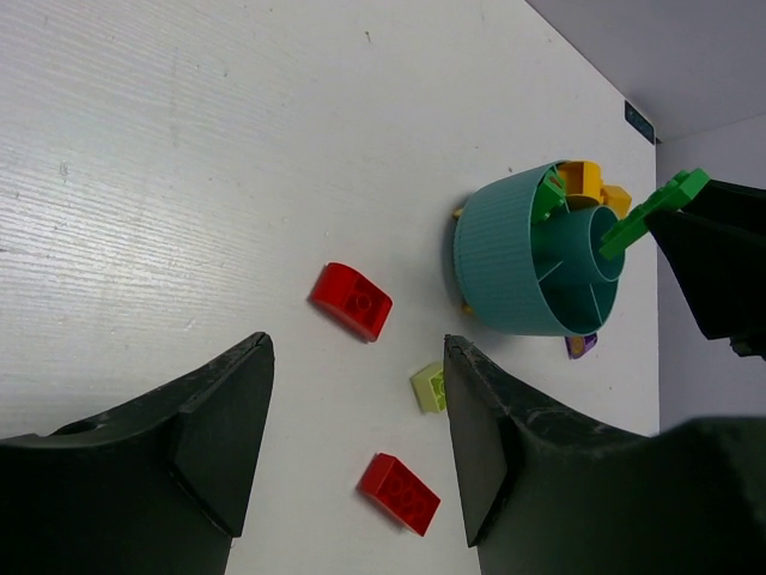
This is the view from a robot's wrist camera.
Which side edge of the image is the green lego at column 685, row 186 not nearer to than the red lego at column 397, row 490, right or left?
left
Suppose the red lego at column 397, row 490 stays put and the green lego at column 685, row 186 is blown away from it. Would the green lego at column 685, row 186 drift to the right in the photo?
yes
